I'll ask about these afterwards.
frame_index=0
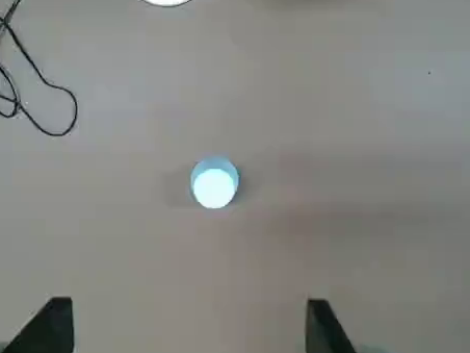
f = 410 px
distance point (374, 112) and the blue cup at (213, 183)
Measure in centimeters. 28.2 cm
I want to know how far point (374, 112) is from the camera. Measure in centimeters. 64.0 cm
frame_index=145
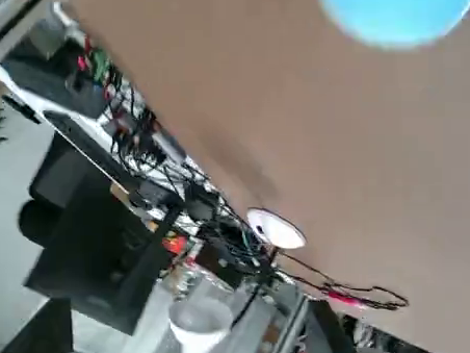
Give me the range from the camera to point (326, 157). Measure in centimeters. 55.0 cm
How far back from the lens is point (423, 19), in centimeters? 22.7 cm
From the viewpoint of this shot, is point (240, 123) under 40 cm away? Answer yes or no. No
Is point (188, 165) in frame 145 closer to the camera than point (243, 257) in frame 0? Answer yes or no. No
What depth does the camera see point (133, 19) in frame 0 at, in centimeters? 60.5 cm
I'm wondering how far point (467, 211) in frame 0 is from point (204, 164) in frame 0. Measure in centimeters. 43.2 cm
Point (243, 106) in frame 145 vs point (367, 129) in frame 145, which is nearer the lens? Point (367, 129) in frame 145
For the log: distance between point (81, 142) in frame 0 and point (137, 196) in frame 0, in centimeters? 12.4 cm
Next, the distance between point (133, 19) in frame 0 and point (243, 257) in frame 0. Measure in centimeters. 41.3 cm
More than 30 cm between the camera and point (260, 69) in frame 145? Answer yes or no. Yes
